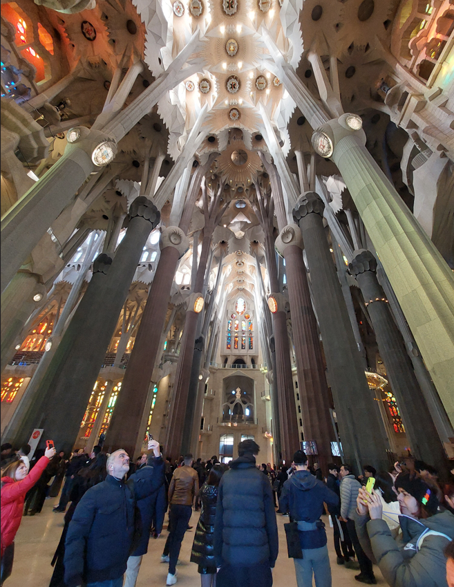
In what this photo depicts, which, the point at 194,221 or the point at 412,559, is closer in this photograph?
the point at 412,559

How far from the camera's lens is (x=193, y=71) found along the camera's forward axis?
13.0m

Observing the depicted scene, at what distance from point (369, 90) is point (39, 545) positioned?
14.9 m

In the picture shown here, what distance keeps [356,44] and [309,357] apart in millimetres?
10642

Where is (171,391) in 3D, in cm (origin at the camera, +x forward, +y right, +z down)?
(2089, -419, 735)

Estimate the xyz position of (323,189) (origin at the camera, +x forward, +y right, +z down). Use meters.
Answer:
(14.30, 4.96, -5.31)

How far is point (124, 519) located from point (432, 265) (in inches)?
203

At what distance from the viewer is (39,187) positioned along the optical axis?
5.16 meters

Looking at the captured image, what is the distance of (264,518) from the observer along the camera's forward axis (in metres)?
2.25

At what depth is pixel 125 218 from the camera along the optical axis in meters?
14.6

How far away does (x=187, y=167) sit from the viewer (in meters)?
16.1

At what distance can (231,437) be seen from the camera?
25219mm

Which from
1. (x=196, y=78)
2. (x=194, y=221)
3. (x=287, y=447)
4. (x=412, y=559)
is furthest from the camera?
(x=194, y=221)

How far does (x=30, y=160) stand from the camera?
5.65 m

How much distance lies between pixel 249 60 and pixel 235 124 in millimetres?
3220

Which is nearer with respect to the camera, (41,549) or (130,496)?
(130,496)

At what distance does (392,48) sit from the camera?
31.2 ft

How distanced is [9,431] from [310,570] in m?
16.3

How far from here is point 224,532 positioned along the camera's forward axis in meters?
2.21

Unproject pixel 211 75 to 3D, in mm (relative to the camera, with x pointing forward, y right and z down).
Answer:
(16000, -911, -12479)

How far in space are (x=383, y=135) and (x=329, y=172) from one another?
2.42m

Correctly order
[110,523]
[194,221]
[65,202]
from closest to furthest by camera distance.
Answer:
1. [110,523]
2. [65,202]
3. [194,221]

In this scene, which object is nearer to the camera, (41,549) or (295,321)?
(41,549)
